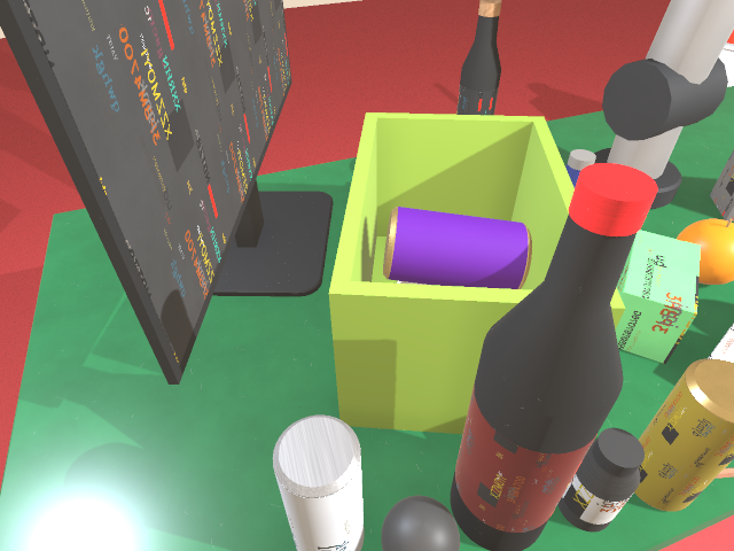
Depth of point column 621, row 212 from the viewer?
0.194 m
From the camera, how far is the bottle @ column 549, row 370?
0.244 m
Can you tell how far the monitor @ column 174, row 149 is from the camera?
0.361 m
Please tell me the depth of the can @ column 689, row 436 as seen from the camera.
0.336 m
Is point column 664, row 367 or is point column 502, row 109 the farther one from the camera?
Point column 502, row 109
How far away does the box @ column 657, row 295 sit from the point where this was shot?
0.472 m
